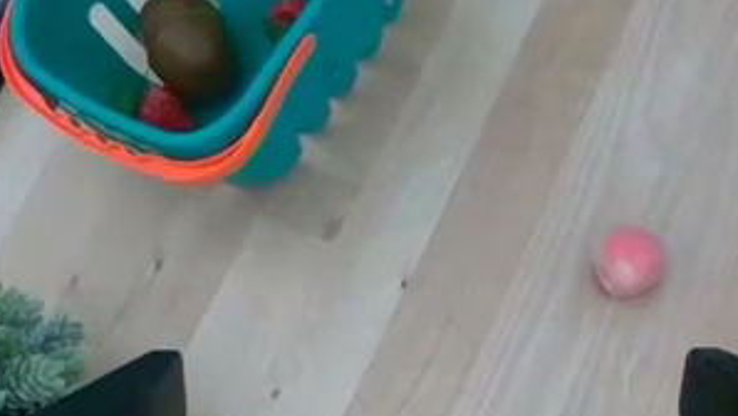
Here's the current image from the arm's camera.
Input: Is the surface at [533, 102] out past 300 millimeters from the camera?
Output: Yes
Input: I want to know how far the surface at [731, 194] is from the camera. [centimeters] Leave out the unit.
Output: 38.9
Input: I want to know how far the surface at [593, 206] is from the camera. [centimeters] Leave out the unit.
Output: 40.1
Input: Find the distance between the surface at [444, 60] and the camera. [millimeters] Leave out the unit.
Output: 452
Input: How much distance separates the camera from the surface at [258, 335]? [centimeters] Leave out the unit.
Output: 41.2
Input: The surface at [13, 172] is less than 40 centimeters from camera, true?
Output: No
